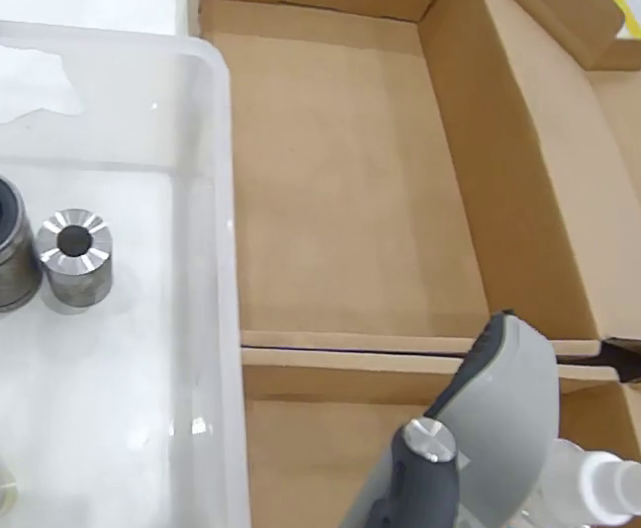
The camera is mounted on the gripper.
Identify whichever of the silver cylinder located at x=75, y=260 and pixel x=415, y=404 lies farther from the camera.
pixel x=415, y=404

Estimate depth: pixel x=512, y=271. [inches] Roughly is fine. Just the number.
14

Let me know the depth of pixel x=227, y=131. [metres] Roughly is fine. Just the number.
0.23

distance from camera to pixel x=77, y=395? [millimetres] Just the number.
236

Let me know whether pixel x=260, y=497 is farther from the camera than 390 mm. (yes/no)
No

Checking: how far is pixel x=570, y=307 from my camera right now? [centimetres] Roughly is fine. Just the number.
31

